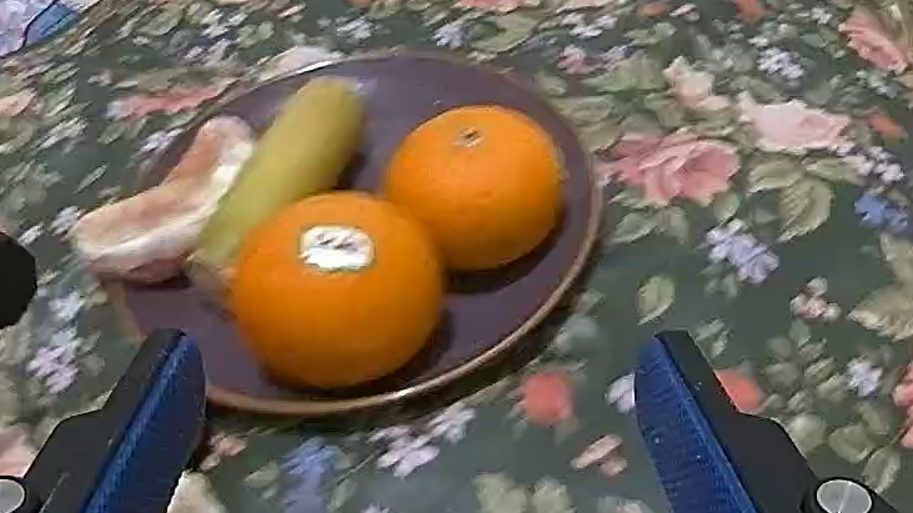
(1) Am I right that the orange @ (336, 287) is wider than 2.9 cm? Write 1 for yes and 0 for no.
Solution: 1
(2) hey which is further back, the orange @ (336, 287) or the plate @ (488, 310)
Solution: the plate
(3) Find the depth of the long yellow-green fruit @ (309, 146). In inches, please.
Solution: around 12 in
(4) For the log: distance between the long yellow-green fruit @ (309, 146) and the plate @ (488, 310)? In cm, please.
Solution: around 10 cm
